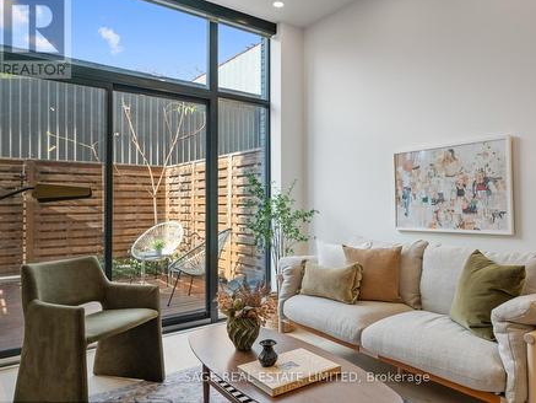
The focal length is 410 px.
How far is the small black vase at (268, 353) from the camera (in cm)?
196.7
